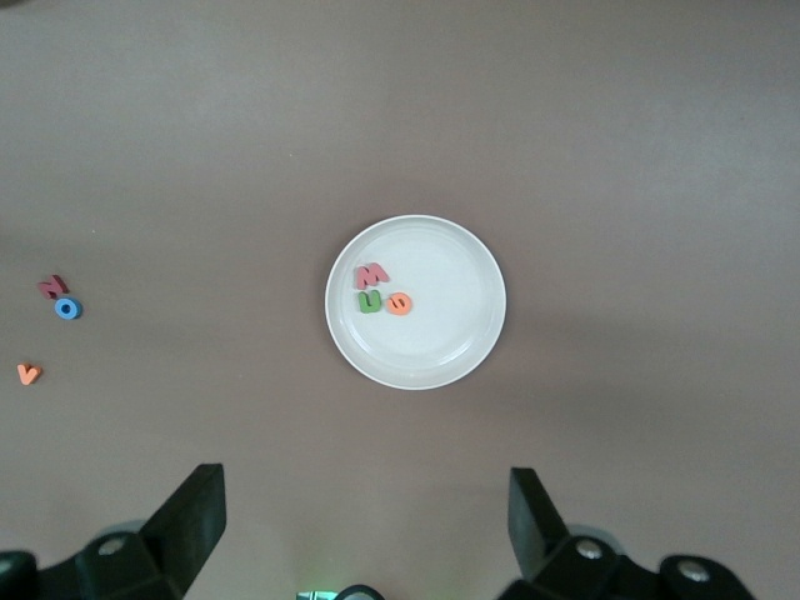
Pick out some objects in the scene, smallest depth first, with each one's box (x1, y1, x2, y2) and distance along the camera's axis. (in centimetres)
1. pink letter M: [355, 262, 390, 290]; 54.0 cm
2. white plate: [325, 215, 506, 390]; 54.6 cm
3. blue letter O: [55, 298, 82, 320]; 55.9 cm

